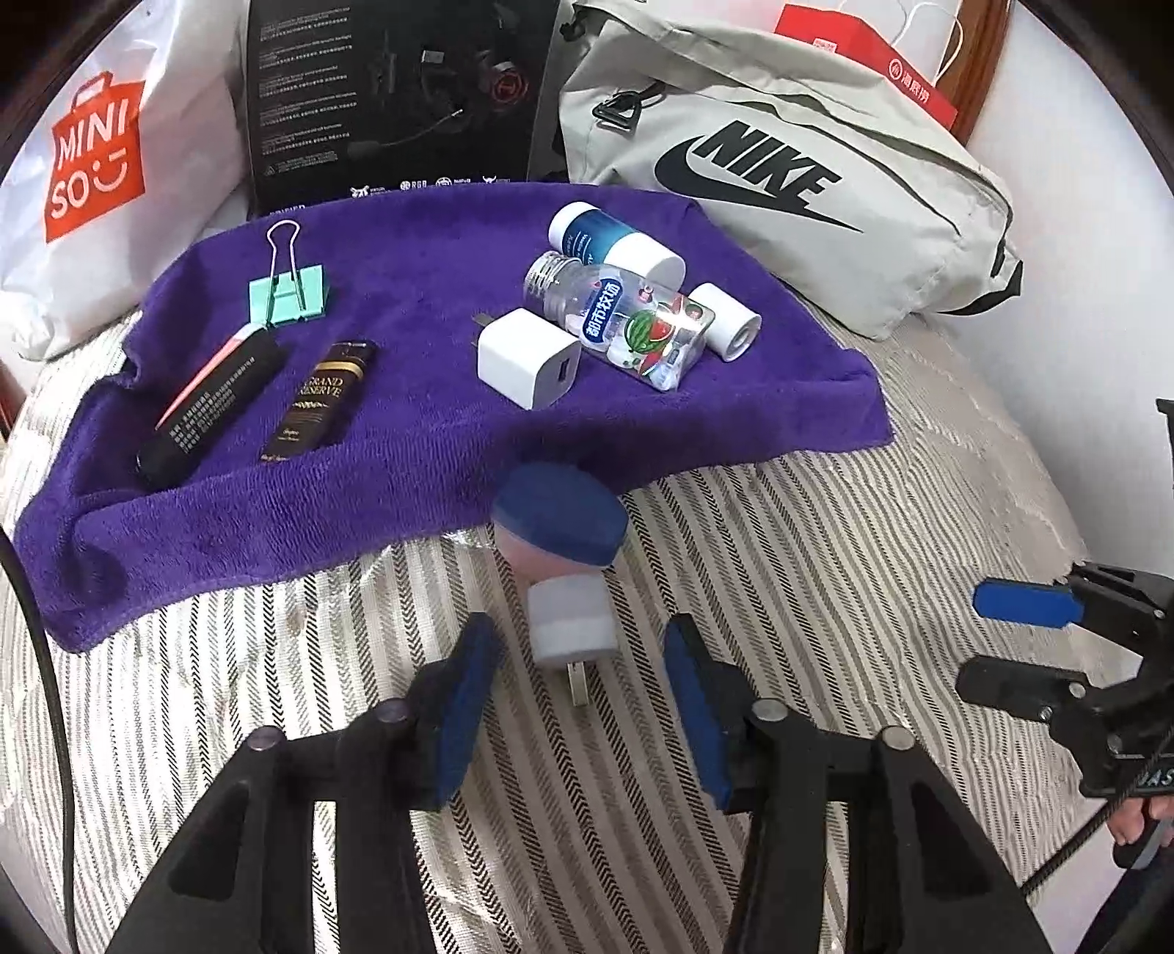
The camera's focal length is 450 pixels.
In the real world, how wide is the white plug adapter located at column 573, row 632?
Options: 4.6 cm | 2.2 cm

2.2 cm

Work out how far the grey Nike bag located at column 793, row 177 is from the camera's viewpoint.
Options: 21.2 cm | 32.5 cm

21.2 cm

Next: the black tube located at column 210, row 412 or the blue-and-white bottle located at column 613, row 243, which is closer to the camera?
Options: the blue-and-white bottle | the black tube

the black tube

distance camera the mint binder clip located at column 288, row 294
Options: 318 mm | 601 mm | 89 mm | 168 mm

168 mm

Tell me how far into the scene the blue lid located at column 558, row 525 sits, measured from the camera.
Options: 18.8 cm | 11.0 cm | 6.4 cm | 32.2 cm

11.0 cm

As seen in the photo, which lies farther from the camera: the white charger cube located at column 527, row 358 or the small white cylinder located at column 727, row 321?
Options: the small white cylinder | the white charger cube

the small white cylinder

